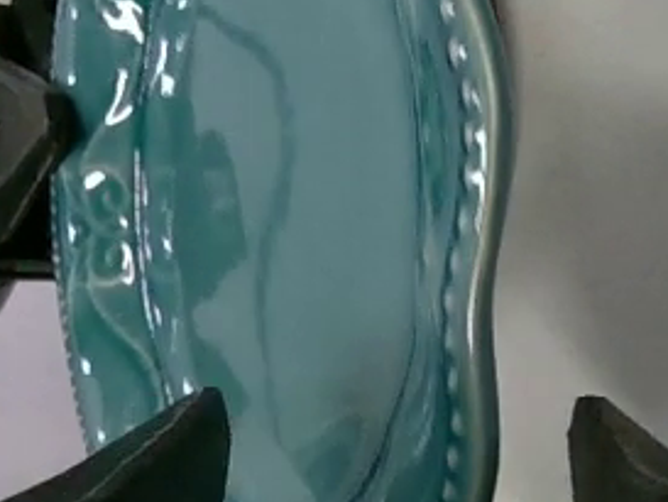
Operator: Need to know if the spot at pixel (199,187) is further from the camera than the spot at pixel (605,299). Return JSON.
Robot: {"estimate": false}
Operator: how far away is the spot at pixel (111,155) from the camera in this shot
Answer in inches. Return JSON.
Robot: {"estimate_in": 10.4}
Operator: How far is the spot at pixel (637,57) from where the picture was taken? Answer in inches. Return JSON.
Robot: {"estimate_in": 11.3}
